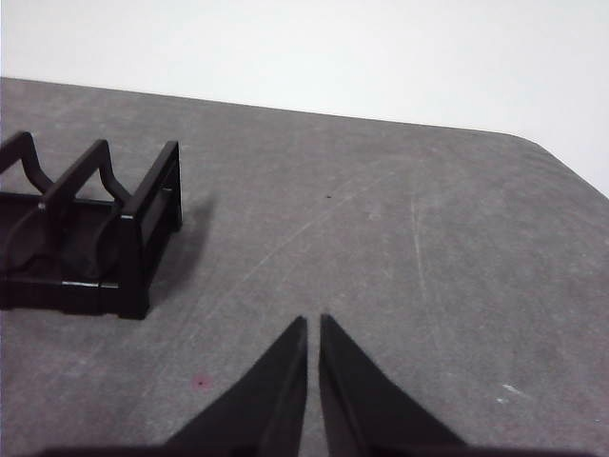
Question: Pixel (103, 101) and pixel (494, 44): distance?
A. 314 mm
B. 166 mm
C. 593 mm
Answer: C

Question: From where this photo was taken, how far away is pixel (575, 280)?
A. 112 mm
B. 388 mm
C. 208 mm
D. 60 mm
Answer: B

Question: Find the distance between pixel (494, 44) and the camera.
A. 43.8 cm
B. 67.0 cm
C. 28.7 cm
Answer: B

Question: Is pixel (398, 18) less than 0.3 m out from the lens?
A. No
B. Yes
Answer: A

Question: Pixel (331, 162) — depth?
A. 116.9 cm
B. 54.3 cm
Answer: B

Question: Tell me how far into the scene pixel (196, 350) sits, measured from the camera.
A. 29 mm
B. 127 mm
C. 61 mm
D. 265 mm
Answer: D

